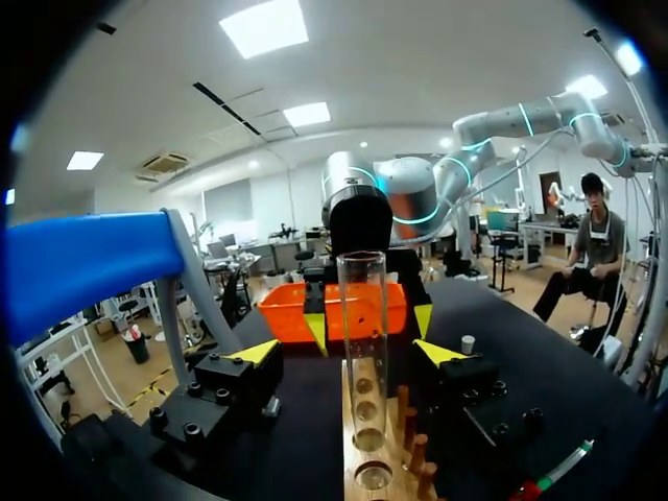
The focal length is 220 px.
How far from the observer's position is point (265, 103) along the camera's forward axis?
2.127 meters

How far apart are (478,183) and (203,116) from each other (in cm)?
607.4

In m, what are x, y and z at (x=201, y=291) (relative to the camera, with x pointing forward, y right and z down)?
(0.198, -0.151, 0.032)

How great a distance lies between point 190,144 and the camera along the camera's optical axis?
97.47 inches

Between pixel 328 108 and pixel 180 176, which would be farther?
pixel 180 176

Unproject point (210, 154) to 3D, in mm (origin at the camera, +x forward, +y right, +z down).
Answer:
(3165, -2458, -1946)

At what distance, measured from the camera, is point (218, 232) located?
17.730 feet

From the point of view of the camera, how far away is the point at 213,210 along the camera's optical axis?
5.315 metres

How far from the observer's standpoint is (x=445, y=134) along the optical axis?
3.470m

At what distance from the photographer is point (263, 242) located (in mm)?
5288

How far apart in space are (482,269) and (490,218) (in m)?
0.626

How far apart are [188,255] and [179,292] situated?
226.2 centimetres

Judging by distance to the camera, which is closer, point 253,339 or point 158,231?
point 158,231

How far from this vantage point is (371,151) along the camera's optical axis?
15.076ft

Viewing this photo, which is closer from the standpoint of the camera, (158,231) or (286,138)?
(158,231)

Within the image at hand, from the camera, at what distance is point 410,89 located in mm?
2120

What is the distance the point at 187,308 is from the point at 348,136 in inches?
152.88
